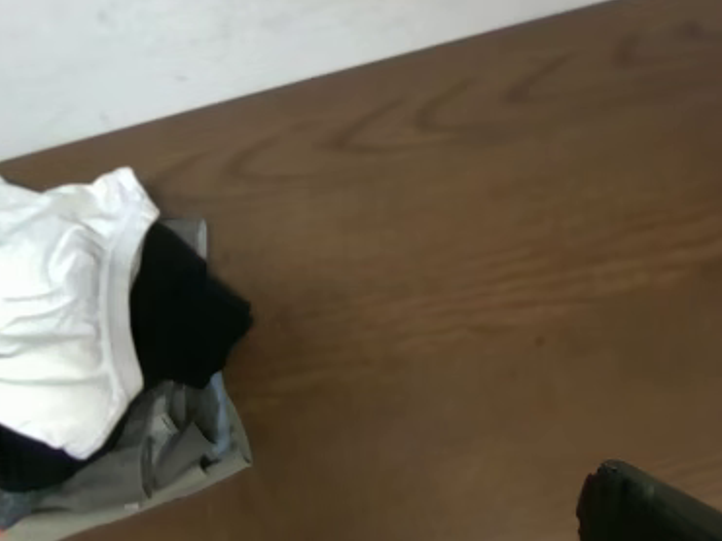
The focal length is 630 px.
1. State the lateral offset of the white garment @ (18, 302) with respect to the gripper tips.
184 mm left
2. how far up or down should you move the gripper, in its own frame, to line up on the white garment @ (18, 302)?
137 mm down
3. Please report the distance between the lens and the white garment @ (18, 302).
434 mm
